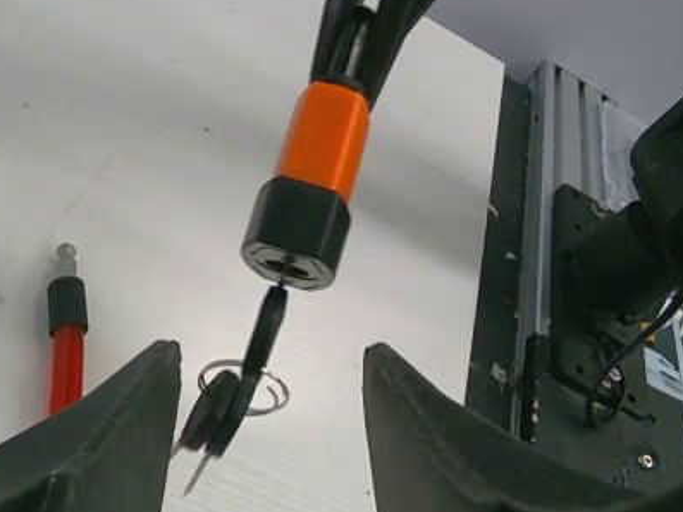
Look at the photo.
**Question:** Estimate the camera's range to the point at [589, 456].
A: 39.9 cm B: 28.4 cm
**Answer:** A

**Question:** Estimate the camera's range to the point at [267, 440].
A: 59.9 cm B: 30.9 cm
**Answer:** B

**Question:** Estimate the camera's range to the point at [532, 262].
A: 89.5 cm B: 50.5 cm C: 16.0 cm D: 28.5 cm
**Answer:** B

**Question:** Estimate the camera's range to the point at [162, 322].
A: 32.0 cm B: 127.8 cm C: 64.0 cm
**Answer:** A

